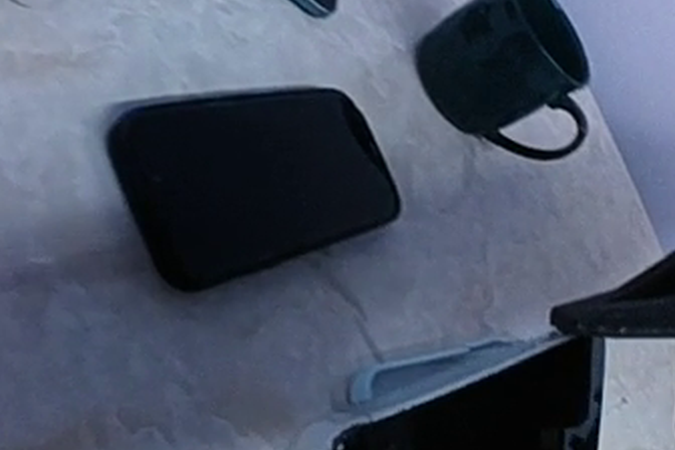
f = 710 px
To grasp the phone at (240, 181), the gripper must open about 7.7 cm.
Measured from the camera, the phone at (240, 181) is 29.5 cm away.
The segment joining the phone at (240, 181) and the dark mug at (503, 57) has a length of 20.5 cm.
